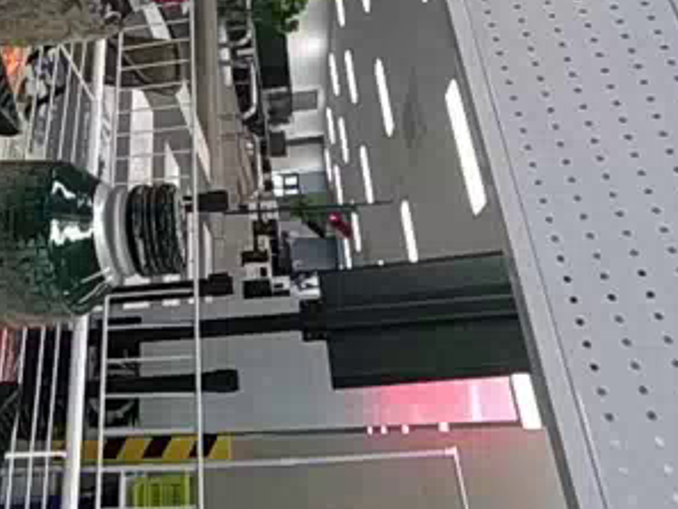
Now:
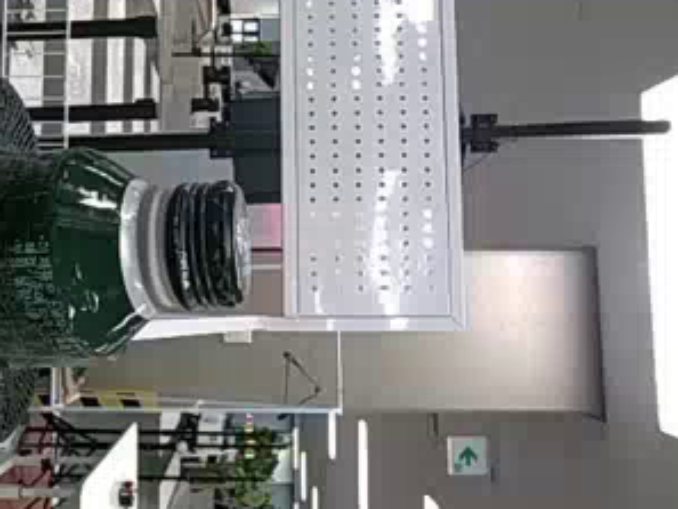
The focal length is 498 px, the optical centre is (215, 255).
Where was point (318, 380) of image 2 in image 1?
out of view
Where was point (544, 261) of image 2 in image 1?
out of view
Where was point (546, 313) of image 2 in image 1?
out of view
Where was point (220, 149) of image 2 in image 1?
[314, 331]
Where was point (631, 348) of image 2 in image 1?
out of view
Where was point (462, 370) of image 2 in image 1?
out of view
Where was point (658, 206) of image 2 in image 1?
out of view
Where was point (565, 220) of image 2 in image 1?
out of view
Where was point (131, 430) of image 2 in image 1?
out of view
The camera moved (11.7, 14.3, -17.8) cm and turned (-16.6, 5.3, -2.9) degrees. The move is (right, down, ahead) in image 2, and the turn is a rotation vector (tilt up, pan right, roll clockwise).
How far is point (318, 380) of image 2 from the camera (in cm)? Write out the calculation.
Match in image 1: out of view, so can't triangulate
Depth ≈ 210.6 cm
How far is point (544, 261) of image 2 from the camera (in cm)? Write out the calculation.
Match in image 1: out of view, so can't triangulate
Depth ≈ 212.6 cm
